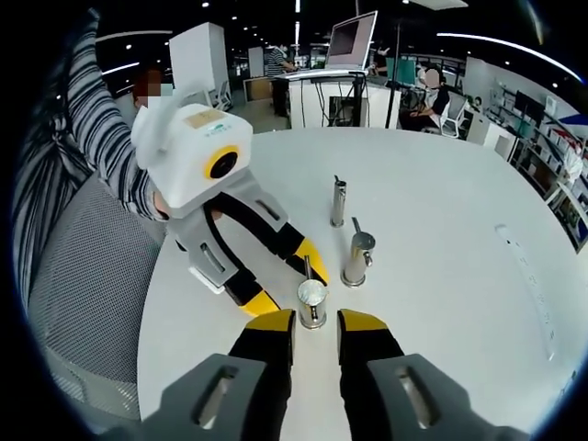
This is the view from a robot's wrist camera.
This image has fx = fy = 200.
camera-to-point x=152, y=126 distance (inches): 2.9
estimated depth of point x=413, y=88 (inches): 47.3
camera proximity point x=329, y=165 vs point x=443, y=93: point x=329, y=165
point x=359, y=118 z-depth (inches): 29.4
true distance point x=413, y=88 to point x=329, y=165 (inches): 65.1
point x=261, y=103 camera distance (inches): 164.0
depth of point x=429, y=280 (inches): 7.3
